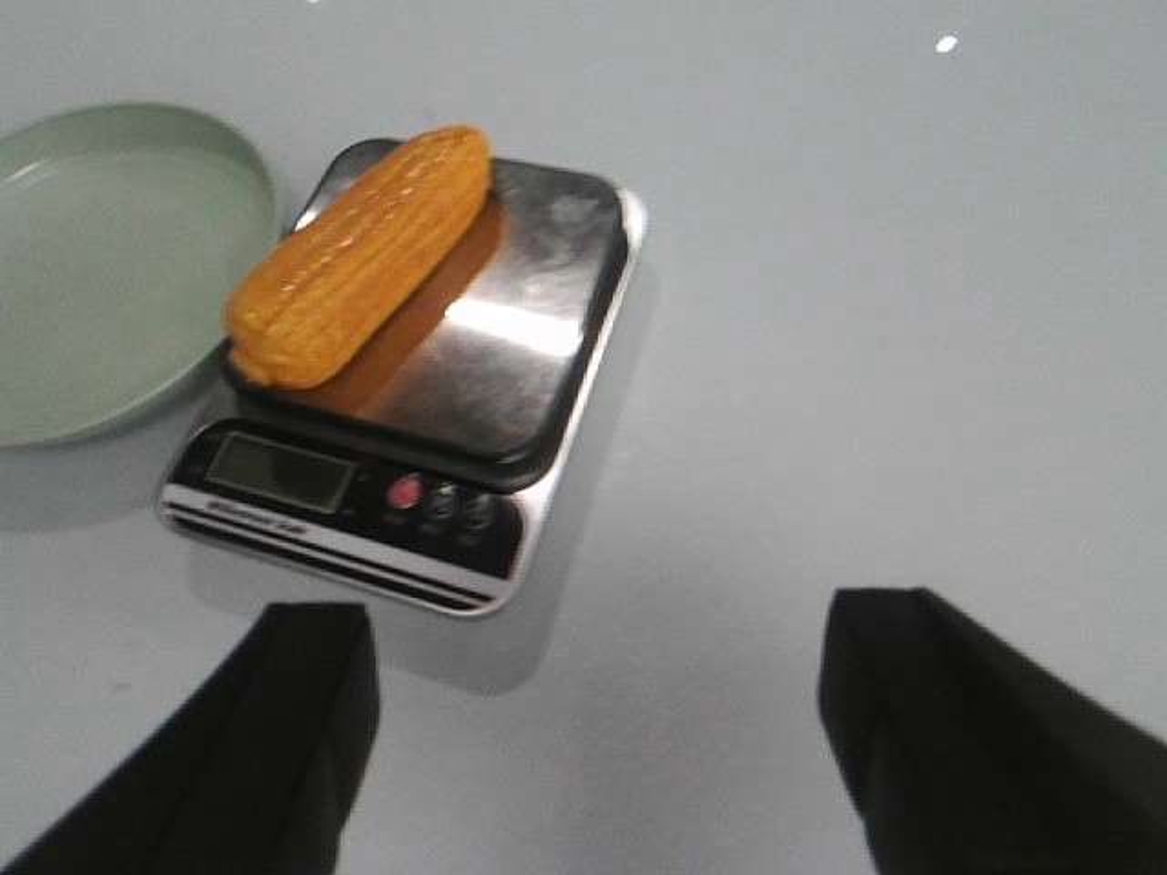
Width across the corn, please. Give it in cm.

4.3 centimeters

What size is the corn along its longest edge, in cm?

13.1 centimeters

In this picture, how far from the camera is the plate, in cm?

44.3 centimeters

